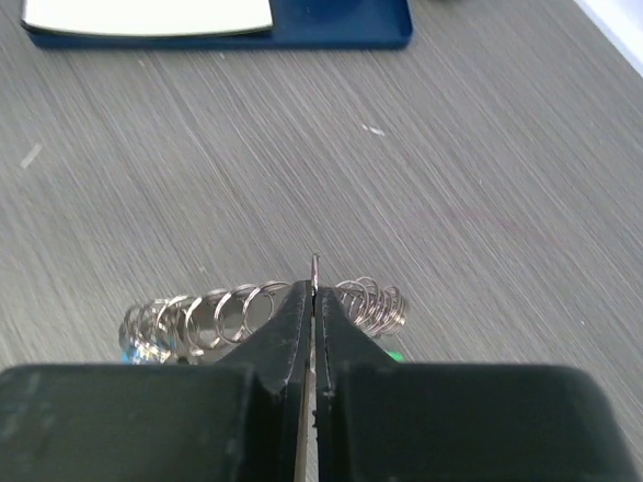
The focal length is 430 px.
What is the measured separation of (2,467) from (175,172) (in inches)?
13.80

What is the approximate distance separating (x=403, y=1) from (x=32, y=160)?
383 mm

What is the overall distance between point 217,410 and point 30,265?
1.155ft

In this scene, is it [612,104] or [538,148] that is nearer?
[538,148]

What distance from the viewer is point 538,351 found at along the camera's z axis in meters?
0.355

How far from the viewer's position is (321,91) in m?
0.407

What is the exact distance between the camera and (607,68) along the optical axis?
47.8cm

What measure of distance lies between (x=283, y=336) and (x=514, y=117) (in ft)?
1.377

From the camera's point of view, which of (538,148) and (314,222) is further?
(538,148)

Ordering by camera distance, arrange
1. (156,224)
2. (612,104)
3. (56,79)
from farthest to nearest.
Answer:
(612,104)
(56,79)
(156,224)

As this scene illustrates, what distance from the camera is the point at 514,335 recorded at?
35.7 centimetres

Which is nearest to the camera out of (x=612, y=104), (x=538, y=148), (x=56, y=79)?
(x=56, y=79)

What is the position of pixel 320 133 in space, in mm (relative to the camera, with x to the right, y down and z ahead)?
(-1, -98, 392)

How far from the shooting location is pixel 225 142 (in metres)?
0.374

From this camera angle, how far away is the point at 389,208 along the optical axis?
1.241 ft

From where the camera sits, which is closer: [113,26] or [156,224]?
[156,224]

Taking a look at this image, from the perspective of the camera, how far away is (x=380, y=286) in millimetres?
353

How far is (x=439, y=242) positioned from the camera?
37.5 cm

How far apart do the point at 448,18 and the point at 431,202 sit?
0.224 meters

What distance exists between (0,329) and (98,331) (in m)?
0.065

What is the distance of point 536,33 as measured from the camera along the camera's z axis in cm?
47.8

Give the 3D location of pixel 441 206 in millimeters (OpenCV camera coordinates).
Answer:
(109, -31, 387)

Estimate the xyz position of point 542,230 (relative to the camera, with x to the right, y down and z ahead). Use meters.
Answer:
(0.205, -0.010, 0.395)
